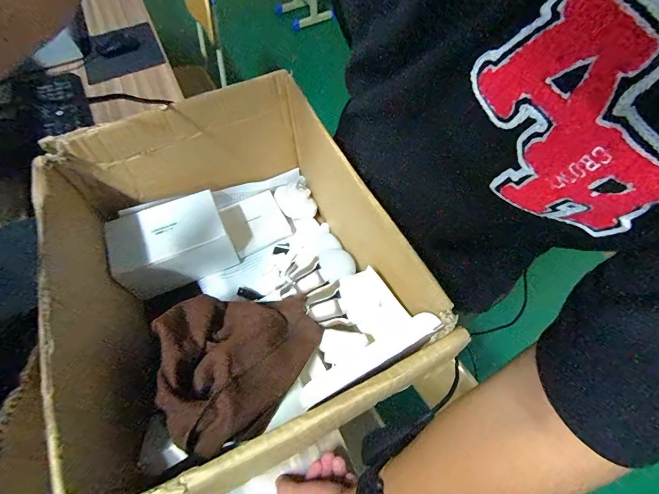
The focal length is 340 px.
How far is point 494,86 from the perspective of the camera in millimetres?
154

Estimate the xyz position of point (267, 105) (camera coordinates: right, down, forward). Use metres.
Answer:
(-0.087, -0.199, 0.474)

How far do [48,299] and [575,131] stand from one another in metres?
0.384

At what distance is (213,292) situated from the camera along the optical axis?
1.659 ft

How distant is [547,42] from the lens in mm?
126

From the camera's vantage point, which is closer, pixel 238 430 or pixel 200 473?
pixel 200 473

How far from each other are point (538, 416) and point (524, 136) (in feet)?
0.515

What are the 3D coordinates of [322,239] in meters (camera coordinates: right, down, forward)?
(-0.011, -0.012, 0.560)

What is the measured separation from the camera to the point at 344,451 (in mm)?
411

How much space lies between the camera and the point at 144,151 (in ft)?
1.456

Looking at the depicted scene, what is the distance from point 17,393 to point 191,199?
0.951 ft

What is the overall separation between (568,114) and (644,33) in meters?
0.031

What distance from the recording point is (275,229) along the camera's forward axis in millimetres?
558

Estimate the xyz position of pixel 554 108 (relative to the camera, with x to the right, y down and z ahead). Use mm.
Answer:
(91, -56, 136)

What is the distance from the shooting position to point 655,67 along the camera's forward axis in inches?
4.28

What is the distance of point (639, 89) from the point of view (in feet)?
0.374

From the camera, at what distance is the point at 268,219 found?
0.564m

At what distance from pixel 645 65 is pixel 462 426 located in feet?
0.757

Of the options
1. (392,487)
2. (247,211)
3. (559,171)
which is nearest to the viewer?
(559,171)

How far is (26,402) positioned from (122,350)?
0.487 ft

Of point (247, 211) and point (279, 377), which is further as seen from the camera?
point (247, 211)

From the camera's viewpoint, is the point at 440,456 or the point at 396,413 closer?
the point at 440,456

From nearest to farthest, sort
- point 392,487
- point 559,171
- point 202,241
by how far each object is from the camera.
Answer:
point 559,171, point 392,487, point 202,241
